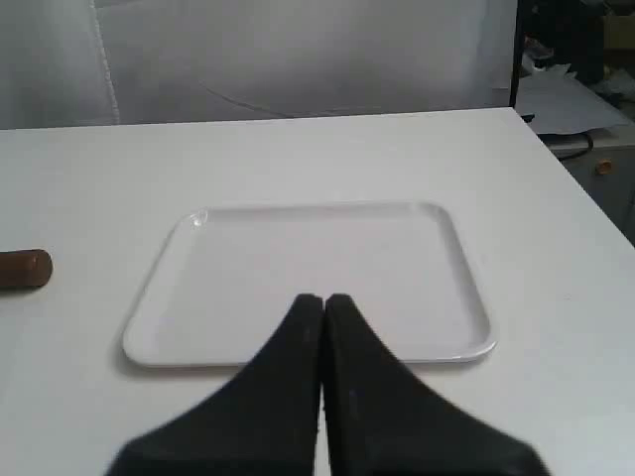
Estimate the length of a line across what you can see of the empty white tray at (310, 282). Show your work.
True span ≈ 26.9 cm
Opposite edges: (143, 287), (474, 281)
Span in pixels = sqrt((474 - 143)^2 + (287 - 281)^2) = 331 px
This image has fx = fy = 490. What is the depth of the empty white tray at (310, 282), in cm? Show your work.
Distance = focal length * true span / span in pixels = 490 * 26.9 / 331 = 39.8 cm
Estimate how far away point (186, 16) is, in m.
0.756
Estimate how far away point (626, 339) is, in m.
0.340
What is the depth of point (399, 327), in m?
0.358
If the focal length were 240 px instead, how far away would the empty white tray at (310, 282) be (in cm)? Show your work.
Distance = focal length * true span / span in pixels = 240 * 26.9 / 331 = 19.5 cm
